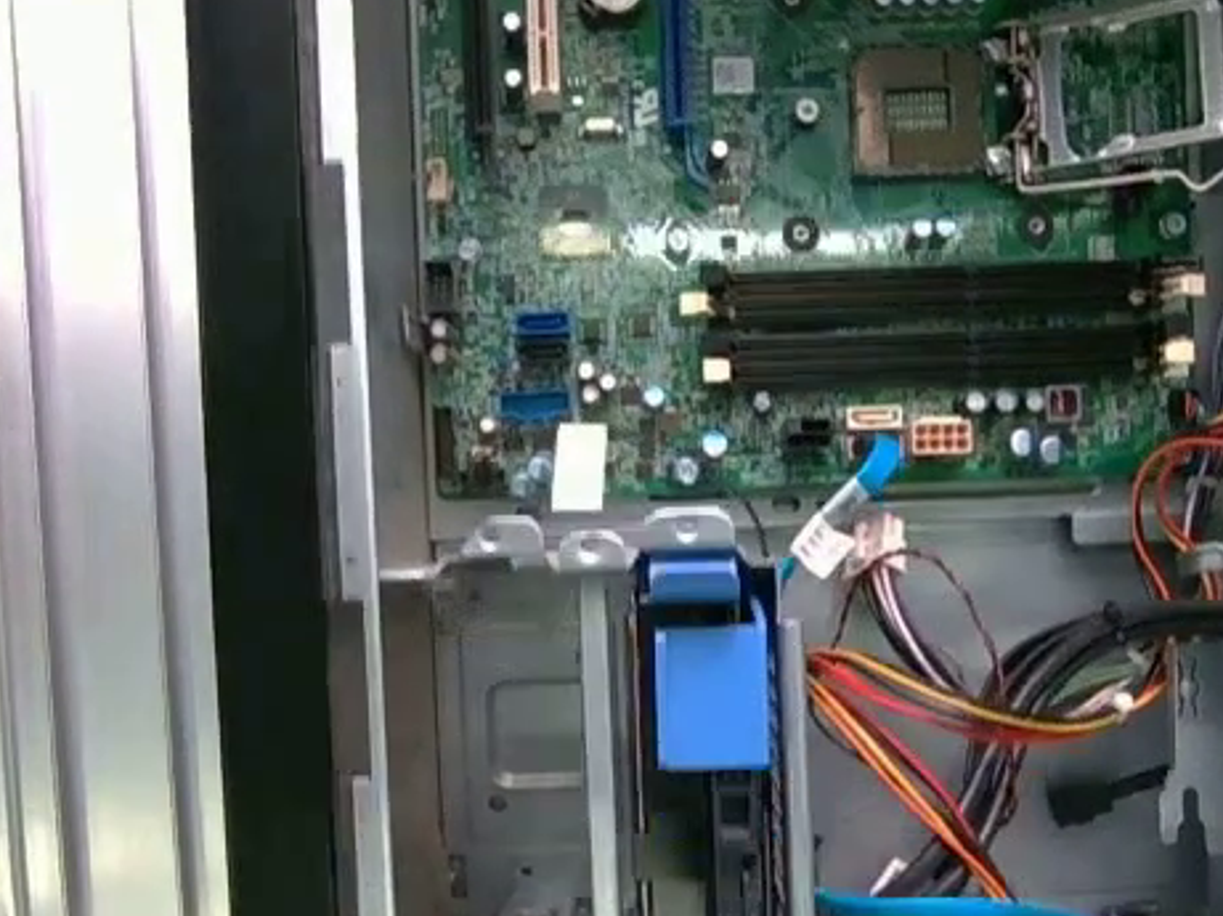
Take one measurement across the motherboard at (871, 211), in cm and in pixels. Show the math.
Physical size ≈ 24.2 cm
Edge pixels: (423, 211), (1189, 211)
Size in the image = 1189 − 423 = 766 px
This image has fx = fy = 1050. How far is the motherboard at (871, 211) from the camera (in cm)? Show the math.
Depth = focal length × physical size ÷ size in the image = 1050 × 24.2 ÷ 766 = 33.2 cm
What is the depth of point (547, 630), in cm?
34.9
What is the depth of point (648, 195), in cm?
33.0
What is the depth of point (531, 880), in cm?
34.9
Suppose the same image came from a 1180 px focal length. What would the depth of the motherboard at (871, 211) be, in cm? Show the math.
Depth = focal length × physical size ÷ size in the image = 1180 × 24.2 ÷ 766 = 37.3 cm
